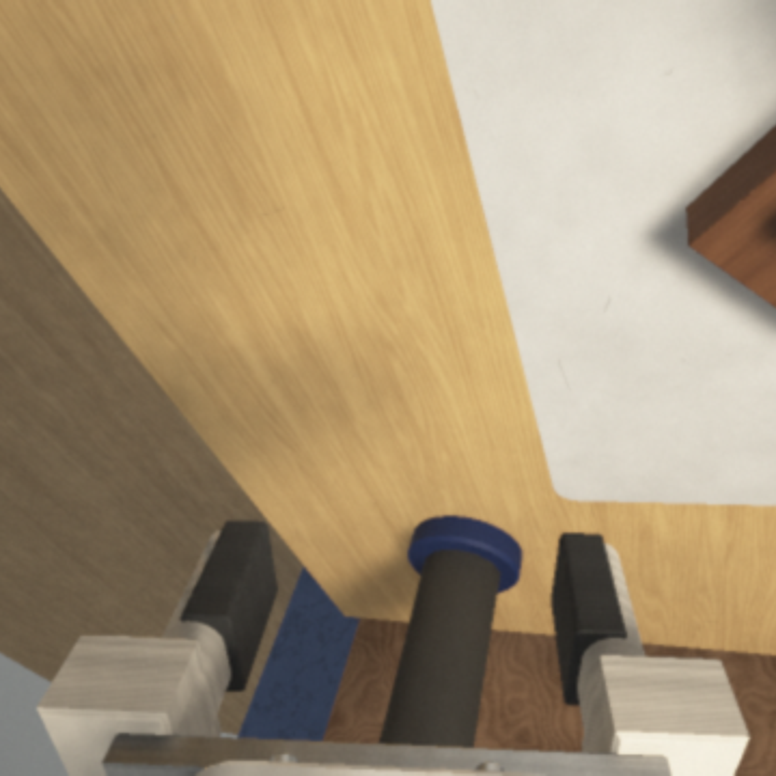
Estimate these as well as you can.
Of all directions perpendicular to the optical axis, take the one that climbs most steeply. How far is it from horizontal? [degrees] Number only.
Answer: 50
